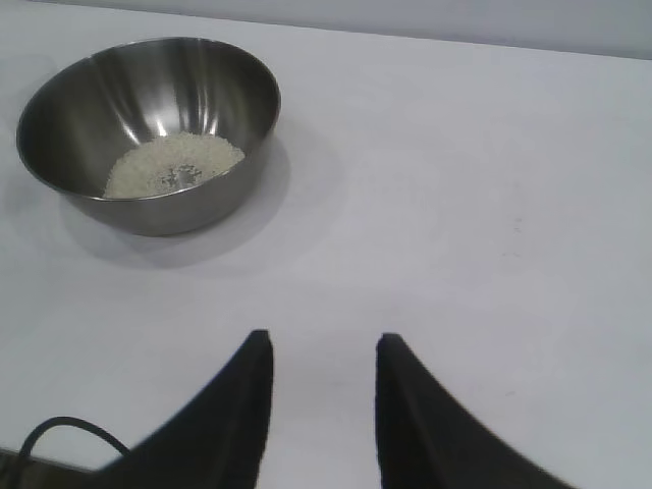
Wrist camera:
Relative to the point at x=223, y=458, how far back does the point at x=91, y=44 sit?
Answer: The depth of the point at x=91, y=44 exceeds that of the point at x=223, y=458 by 0.590 meters.
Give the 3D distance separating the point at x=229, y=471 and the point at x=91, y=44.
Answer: The segment joining the point at x=229, y=471 and the point at x=91, y=44 has a length of 0.709 meters.
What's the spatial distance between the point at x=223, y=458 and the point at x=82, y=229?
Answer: Measured in 3D, the distance from the point at x=223, y=458 to the point at x=82, y=229 is 0.425 meters.
